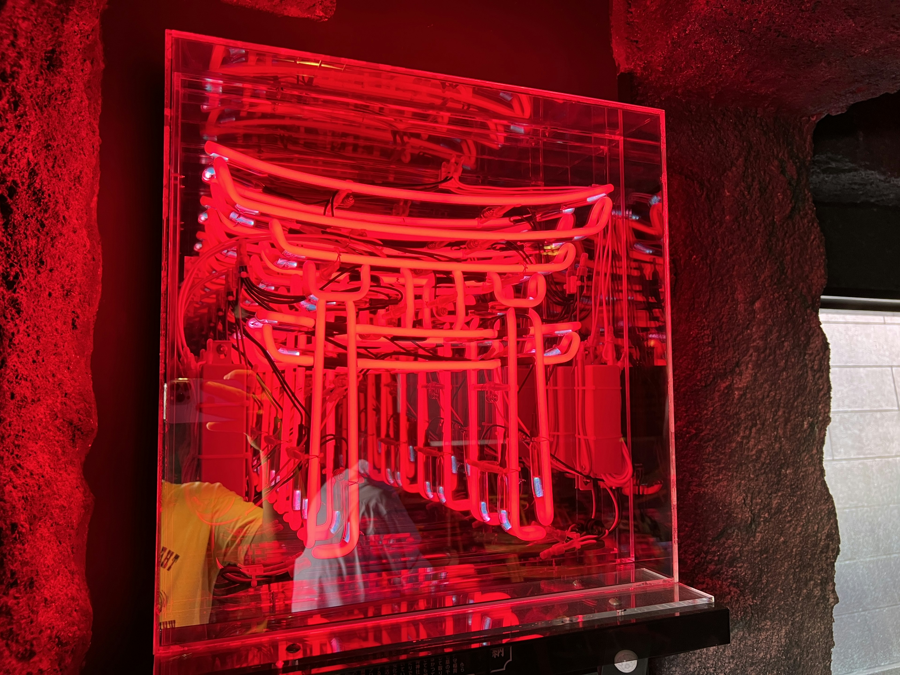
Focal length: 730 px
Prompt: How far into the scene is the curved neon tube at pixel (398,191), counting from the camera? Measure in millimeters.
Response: 828 millimeters

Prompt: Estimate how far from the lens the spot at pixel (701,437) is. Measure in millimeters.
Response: 1006 millimeters

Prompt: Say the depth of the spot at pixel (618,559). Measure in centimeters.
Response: 90.8 centimeters

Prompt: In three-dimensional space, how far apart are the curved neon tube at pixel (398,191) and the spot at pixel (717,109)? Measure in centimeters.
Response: 53.6 centimeters

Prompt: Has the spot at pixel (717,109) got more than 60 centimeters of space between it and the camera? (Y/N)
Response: Y

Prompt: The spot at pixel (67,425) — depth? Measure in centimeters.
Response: 72.8 centimeters

